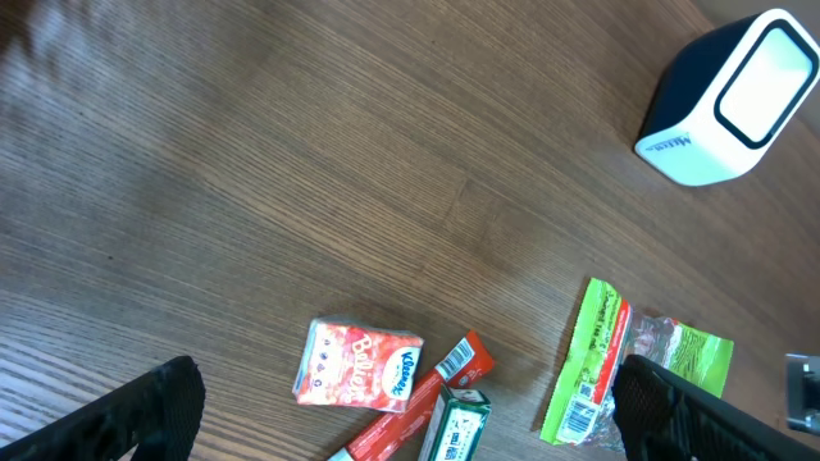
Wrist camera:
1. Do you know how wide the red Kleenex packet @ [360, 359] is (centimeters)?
~5.0 cm
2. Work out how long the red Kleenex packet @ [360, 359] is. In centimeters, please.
~7.2 cm
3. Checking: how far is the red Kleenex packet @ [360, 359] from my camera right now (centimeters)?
~26.0 cm
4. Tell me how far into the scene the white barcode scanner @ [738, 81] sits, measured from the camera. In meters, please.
~0.323 m
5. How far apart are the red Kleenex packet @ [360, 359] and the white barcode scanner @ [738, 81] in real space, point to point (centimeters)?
~35.6 cm
